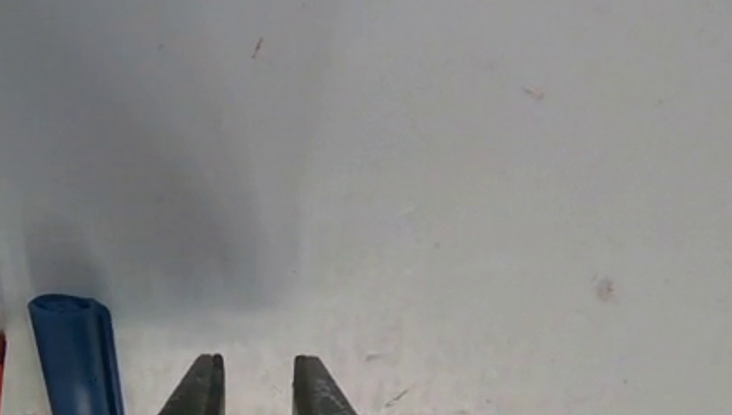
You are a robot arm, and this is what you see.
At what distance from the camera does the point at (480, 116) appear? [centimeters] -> 16.4
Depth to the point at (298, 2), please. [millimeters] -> 144
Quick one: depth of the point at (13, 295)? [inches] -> 5.5
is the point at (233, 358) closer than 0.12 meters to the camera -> no
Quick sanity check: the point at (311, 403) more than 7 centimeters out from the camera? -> yes
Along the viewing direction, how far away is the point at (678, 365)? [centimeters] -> 20.5
